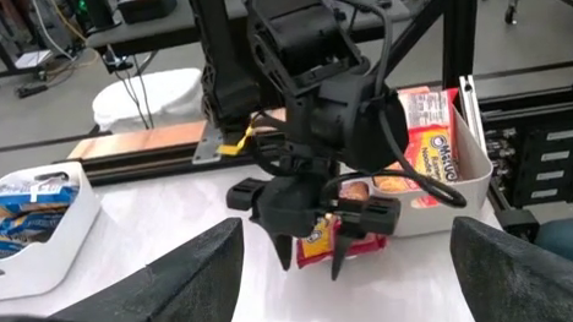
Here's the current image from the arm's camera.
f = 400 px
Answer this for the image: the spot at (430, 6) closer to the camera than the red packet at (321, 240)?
nope
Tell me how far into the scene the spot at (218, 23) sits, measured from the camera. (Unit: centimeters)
56 cm
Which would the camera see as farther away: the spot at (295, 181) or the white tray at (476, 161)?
the white tray at (476, 161)
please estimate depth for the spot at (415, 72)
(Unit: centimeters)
235 cm
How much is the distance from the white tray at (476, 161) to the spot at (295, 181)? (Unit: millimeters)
255 mm
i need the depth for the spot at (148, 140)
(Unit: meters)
0.80 m
